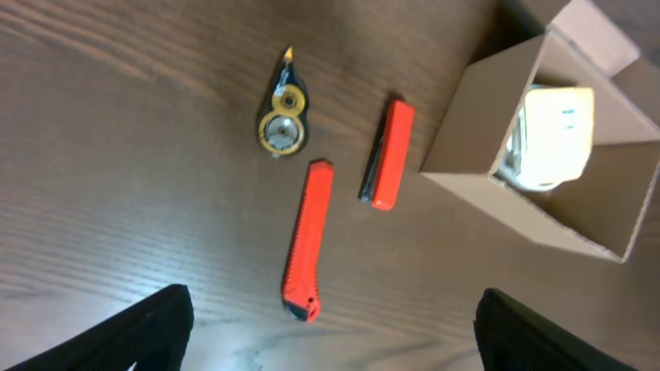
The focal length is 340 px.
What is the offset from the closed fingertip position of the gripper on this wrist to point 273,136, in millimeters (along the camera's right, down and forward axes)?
(-50, -77, 198)

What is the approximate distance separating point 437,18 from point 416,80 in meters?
0.075

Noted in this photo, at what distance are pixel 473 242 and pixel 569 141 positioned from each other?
0.479 ft

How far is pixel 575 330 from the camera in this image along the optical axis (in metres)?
0.448

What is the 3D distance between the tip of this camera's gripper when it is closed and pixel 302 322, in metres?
0.246

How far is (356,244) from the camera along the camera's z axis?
0.335 metres

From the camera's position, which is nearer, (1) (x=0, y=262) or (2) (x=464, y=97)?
(1) (x=0, y=262)

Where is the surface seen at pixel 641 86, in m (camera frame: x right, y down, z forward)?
(0.359, -0.116, 0.385)

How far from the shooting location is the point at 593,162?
1.282ft

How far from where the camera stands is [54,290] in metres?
0.253

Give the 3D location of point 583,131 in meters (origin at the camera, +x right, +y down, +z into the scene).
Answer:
(0.225, -0.049, 0.297)

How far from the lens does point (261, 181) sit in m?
0.302

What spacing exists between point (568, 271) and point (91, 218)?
0.540 metres

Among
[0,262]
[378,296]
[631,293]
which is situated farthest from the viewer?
[631,293]

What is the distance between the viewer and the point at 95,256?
262 mm

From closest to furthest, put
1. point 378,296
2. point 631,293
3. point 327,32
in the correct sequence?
point 327,32 < point 378,296 < point 631,293

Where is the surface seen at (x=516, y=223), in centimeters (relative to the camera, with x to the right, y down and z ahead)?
(20.0, 4.0, 36.2)

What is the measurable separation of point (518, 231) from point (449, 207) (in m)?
0.102

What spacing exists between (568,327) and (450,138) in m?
0.326

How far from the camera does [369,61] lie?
0.332 m

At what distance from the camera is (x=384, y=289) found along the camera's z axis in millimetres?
348

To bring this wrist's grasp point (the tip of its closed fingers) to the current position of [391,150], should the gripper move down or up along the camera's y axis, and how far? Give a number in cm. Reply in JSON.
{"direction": "up", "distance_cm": 6.6}

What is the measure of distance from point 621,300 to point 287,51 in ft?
1.857

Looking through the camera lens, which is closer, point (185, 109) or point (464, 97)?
point (185, 109)

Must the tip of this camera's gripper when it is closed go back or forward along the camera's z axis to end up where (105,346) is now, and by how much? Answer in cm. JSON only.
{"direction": "back", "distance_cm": 3.4}

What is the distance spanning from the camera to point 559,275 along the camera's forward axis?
1.421 feet
